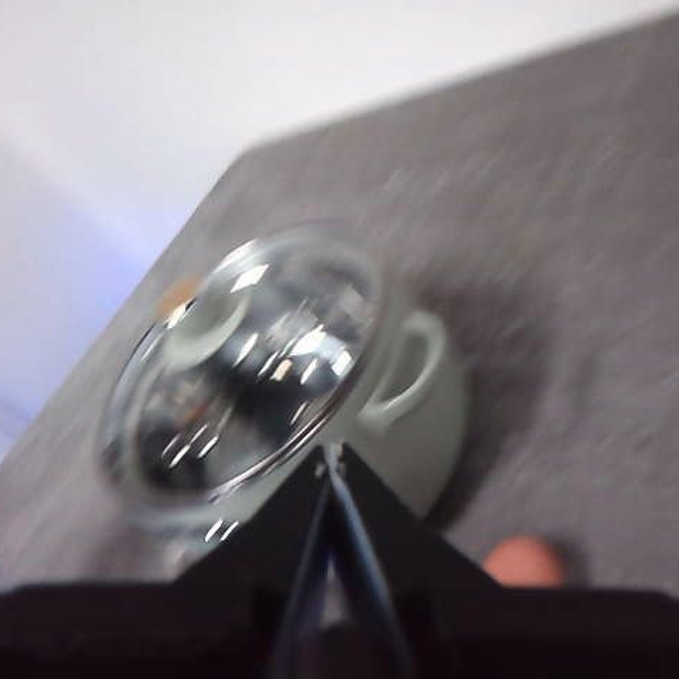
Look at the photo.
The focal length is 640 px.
Q: The pot seen at (280, 384) is on the left or the right of the end effector?
A: left
Q: What's the approach-axis offset to the pot seen at (280, 384) from the fingertips in inches?
A: approximately 13.5 in
